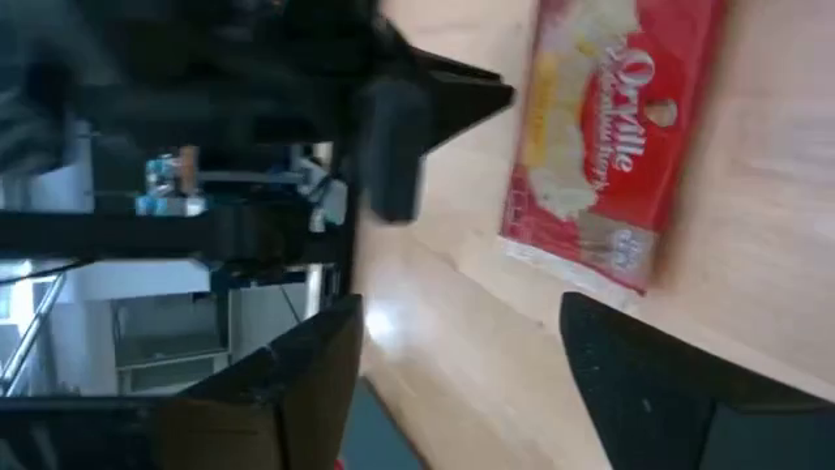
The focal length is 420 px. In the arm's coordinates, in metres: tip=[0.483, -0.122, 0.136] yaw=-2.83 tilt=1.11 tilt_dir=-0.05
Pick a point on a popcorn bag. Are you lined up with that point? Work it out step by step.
Popcorn bag: at (619, 64)
Where the gripper would land if lowered vertically: (729, 280)
Gap right in the image: about -0.048 m
Gap up in the image: about 0.100 m
Image right, in the arm's axes = (cos(yaw), sin(yaw)) = (cos(-2.83), sin(-2.83)) = (-0.952, -0.307)
Image up, in the arm's axes = (-sin(yaw), cos(yaw)) = (0.307, -0.952)
Move = gap right * image right + gap up * image up = -0.048 * (-0.952, -0.307) + 0.100 * (0.307, -0.952) = (0.076, -0.080) m
Goal = tip + move = (0.483, -0.122) + (0.076, -0.080) = (0.559, -0.202) m
Length of the move = sqrt(0.076^2 + (-0.080)^2) = 0.110 m
Lined up (within 0.02 m)? 0.110 >= 0.02, so no
